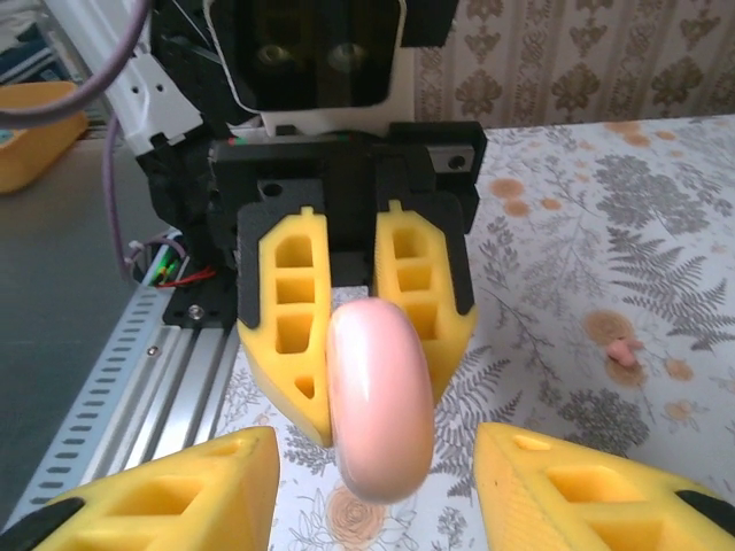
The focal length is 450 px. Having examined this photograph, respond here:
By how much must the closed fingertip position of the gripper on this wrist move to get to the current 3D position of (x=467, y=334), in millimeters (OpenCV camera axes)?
(26, -19, 32)

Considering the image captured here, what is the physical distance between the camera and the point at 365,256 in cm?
17.8

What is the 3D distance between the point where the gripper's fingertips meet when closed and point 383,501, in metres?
0.016

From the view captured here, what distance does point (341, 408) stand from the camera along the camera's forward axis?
0.312ft

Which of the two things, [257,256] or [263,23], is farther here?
[257,256]

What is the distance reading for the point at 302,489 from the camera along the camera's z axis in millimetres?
309

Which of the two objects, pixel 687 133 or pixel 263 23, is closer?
pixel 263 23

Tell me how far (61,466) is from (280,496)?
17.6 centimetres

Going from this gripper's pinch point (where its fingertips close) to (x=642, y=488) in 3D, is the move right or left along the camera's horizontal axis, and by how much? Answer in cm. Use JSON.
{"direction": "right", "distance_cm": 3.8}

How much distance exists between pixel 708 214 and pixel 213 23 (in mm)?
538

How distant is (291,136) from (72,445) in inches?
13.20

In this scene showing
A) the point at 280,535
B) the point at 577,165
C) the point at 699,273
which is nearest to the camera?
the point at 280,535

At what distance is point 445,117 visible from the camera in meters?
0.702

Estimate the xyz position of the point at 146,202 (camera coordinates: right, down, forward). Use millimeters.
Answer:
(-294, -95, 584)

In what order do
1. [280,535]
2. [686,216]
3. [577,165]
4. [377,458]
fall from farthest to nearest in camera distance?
[577,165], [686,216], [280,535], [377,458]

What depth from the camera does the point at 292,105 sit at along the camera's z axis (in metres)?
0.127

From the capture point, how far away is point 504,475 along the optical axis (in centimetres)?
7.5

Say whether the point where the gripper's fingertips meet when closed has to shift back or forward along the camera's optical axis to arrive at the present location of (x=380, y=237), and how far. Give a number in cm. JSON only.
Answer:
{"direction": "forward", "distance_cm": 3.9}

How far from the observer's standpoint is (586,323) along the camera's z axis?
0.384 meters

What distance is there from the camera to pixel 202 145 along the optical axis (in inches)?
14.84

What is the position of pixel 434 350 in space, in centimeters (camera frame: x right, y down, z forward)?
(1.8, 2.1, 12.5)

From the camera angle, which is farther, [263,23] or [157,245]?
[157,245]

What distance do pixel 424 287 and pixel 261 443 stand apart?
2.67 inches

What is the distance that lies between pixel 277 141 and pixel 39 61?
40.75 inches

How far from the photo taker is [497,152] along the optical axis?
1.932 feet

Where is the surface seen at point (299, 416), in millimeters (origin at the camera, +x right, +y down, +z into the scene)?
(-19, 37, 119)

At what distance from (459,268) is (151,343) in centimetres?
36.8
